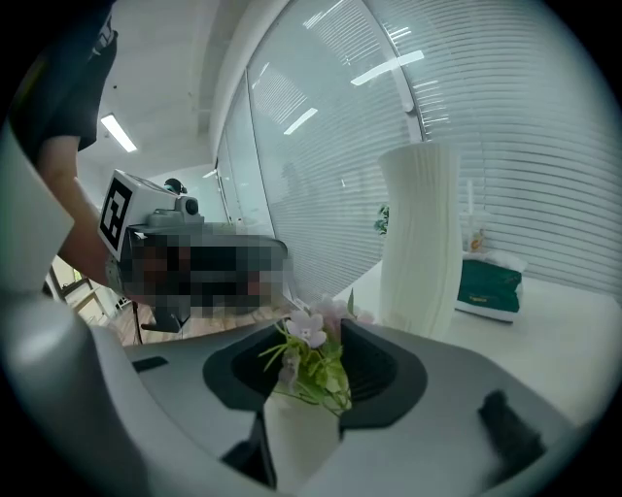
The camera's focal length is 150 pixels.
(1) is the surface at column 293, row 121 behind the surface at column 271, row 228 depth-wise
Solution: No
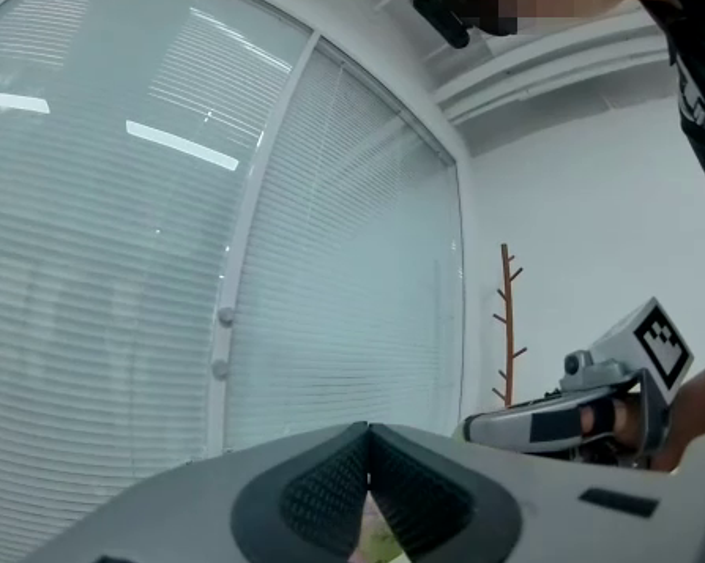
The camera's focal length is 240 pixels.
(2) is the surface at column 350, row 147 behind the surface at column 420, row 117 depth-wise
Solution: No
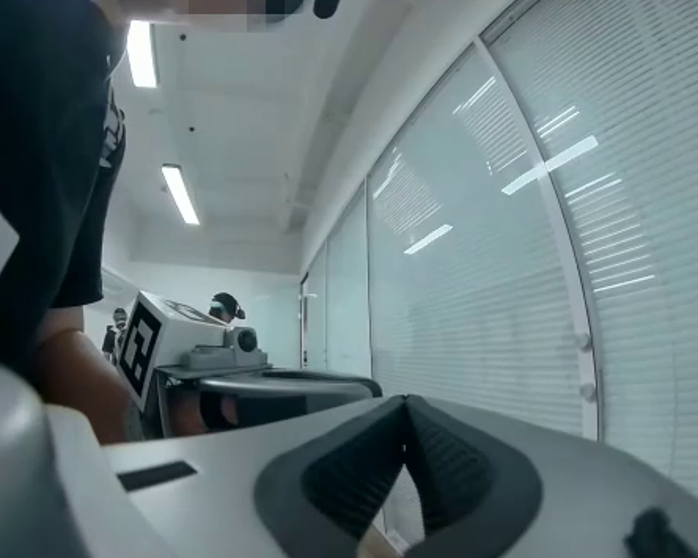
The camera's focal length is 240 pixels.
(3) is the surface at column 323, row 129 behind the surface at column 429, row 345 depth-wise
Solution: Yes
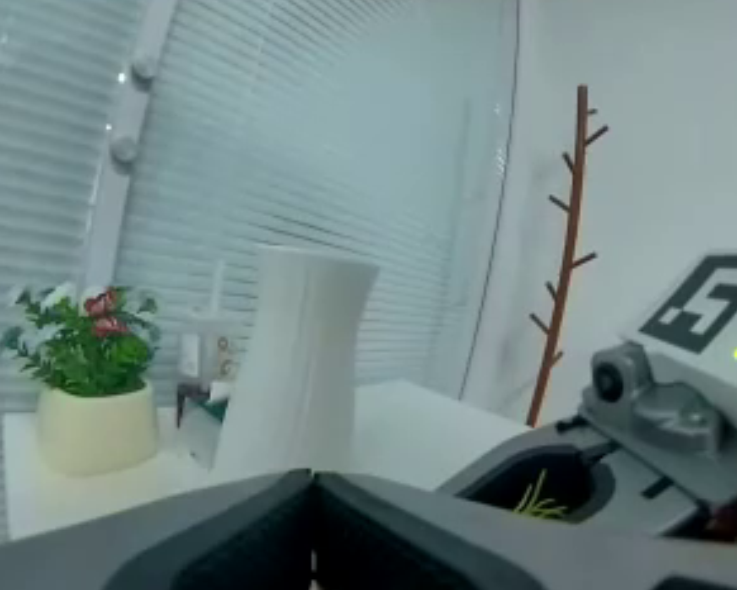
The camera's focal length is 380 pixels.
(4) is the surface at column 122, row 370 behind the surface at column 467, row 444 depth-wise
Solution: No
